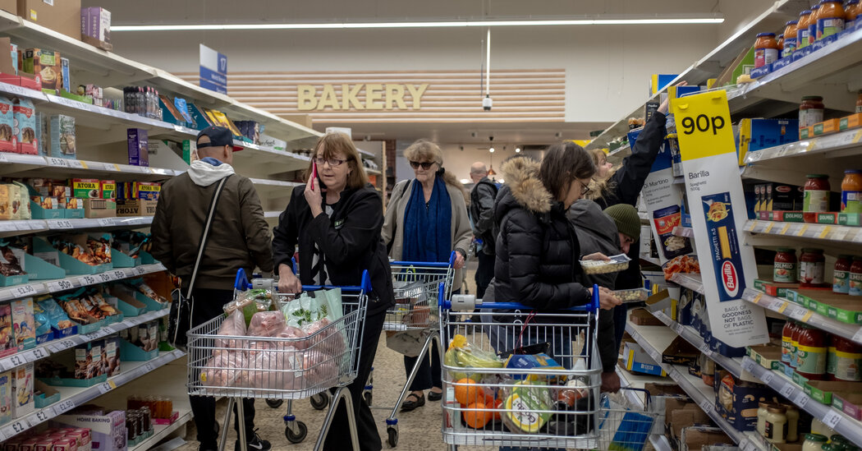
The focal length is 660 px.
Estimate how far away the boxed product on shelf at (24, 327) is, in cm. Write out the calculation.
Endpoints: (21, 299), (25, 350)
Physical size ~ 21.8 cm
Size in pixels = sqrt((25 - 21)**2 + (350 - 299)**2) = 51 px
Depth = focal length * physical size / size in pixels = 660 * 21.8 / 51 = 282.1 cm
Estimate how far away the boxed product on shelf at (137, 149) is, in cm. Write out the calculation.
Endpoints: (137, 128), (138, 166)
Physical size ~ 21.4 cm
Size in pixels = sqrt((138 - 137)**2 + (166 - 128)**2) = 38 px
Depth = focal length * physical size / size in pixels = 660 * 21.4 / 38 = 371.7 cm
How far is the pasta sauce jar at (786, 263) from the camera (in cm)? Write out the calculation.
Endpoints: (785, 248), (785, 283)
Physical size ~ 14.4 cm
Size in pixels = 283 - 248 = 35 px
Depth = focal length * physical size / size in pixels = 660 * 14.4 / 35 = 271.5 cm
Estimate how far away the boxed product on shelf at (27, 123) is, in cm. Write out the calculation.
Endpoints: (23, 99), (27, 154)
Physical size ~ 23.6 cm
Size in pixels = sqrt((27 - 23)**2 + (154 - 99)**2) = 55 px
Depth = focal length * physical size / size in pixels = 660 * 23.6 / 55 = 283.2 cm
